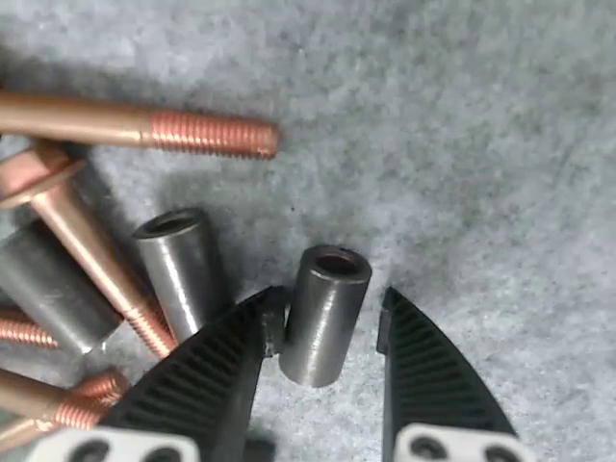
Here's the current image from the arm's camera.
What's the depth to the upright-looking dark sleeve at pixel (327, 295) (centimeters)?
Approx. 10.2 cm
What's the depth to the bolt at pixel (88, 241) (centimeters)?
Approx. 10.6 cm
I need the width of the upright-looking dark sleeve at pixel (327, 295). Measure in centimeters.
Approx. 1.7 cm
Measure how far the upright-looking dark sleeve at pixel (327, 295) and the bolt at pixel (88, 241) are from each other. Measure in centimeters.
Approx. 6.0 cm
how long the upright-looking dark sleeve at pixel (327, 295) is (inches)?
Approx. 1.5 in
